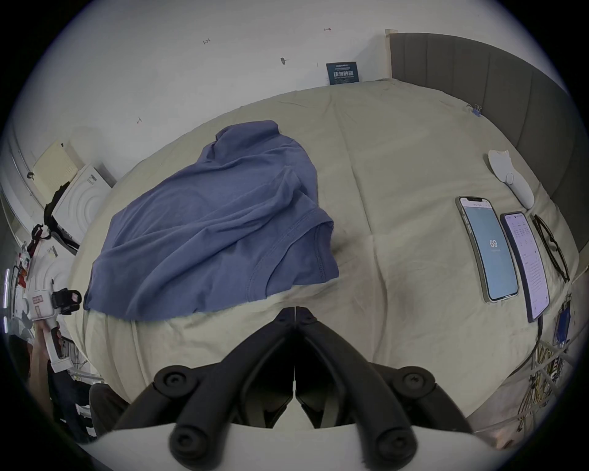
The camera's distance to pixel <298, 110> is greater than its distance to pixel <201, 210> by 6.7 inches.
Of pixel <151, 248> and pixel <390, 258>, the one nearer the lens is pixel <390, 258>.
From where the picture was taken, pixel <252, 188> is about 9.7 inches away.
Measured from the camera, pixel <230, 192> is 10.1 inches away.
Measured in 3D, the distance from pixel <259, 185> to pixel <298, 110> is 13.7 inches.
